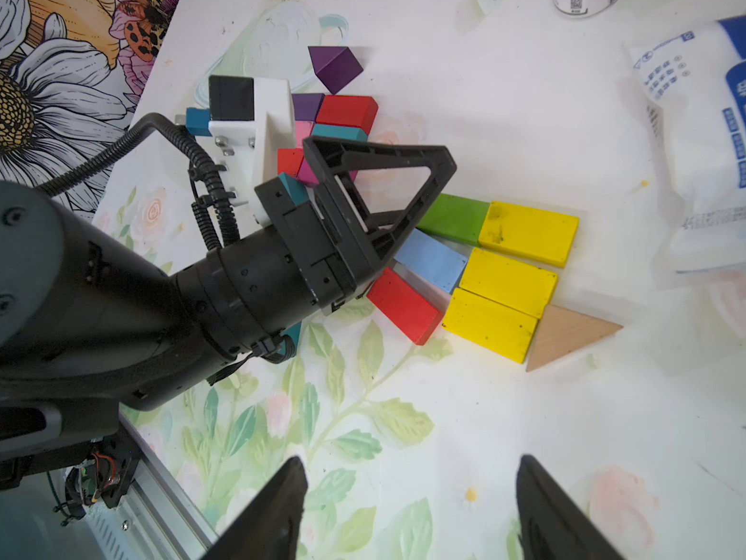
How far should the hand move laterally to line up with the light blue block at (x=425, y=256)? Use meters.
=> Right: 0.011 m
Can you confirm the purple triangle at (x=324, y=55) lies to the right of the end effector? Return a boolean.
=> False
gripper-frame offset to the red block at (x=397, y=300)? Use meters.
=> Left: 0.012 m / down: 0.036 m / forward: 0.162 m
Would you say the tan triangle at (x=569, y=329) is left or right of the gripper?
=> Right
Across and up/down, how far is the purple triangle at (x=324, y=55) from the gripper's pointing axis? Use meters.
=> Left: 0.090 m / up: 0.138 m
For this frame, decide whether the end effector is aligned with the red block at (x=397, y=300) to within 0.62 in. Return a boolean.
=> False
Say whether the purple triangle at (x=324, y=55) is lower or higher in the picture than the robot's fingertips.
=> Higher
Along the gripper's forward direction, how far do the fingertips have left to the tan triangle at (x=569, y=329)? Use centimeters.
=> 9.9 cm
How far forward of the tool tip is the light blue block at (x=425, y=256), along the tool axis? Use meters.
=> 0.173 m
